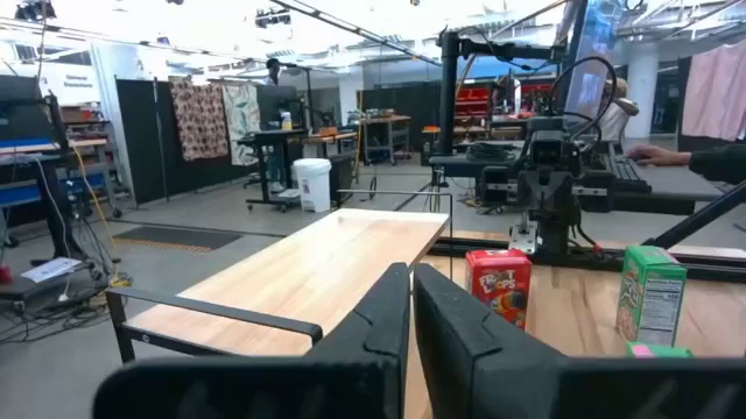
fingertip distance (the black frame rail @ 128,333) (centimeters) = 32.7
the red cereal box @ 498,268 left/right of gripper = right
end effector advance needed to reach the red cereal box @ 498,268 (centimeters) = 31.5
approach-axis distance from the gripper tips to the green box @ 654,275 (centimeters) = 28.2
the green box @ 654,275 lateral displacement from the gripper axis (centimeters; positive means right) = 30.6
